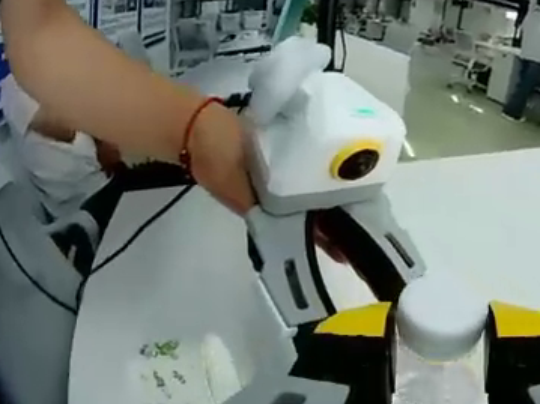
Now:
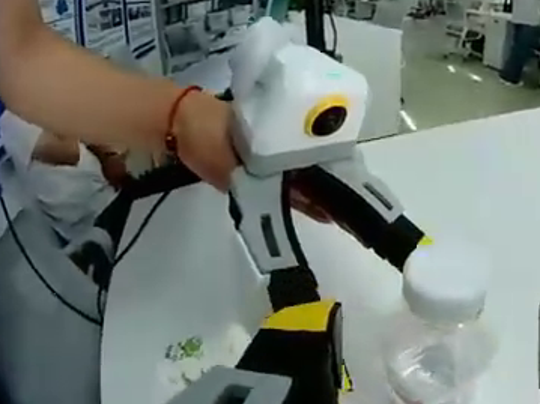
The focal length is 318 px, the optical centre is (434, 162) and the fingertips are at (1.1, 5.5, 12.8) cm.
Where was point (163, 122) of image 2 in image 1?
[179, 134]
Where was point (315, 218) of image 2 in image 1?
[331, 256]
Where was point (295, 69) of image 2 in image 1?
[322, 104]
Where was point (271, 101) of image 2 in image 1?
[294, 137]
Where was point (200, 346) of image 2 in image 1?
[177, 347]
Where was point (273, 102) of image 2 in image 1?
[296, 139]
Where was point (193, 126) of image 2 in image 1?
[208, 143]
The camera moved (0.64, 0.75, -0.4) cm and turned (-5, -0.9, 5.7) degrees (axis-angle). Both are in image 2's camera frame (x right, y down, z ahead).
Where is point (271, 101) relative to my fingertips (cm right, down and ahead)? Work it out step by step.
Match in image 1: (294, 137)
Lens distortion: too large to triangulate
Depth ≈ 14.4 cm
Right of the camera ≈ -8.2 cm
Down from the camera ≈ -3.1 cm
From the fingertips = (right, down, depth) − fingertips = (-8.2, -3.1, 14.4) − (1.1, 5.5, 12.8) = (-9.3, -8.6, 1.6) cm
If I closed now, would that point be between the fingertips? no
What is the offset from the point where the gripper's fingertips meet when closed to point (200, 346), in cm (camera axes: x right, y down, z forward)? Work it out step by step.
Match in image 1: (177, 347)
Lens distortion: too large to triangulate
Depth ≈ 15.4 cm
Right of the camera ≈ -17.0 cm
Down from the camera ≈ 13.4 cm
From the fingertips = (right, down, depth) − fingertips = (-17.0, 13.4, 15.4) − (1.1, 5.5, 12.8) = (-18.1, 7.9, 2.6) cm
If I closed now, would that point be between the fingertips? no
